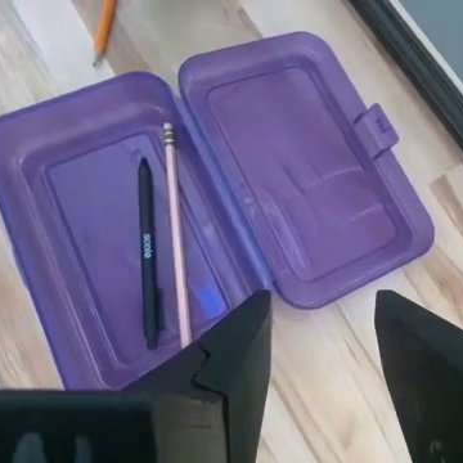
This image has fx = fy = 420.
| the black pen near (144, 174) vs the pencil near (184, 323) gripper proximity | pencil |
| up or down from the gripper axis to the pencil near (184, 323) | down |
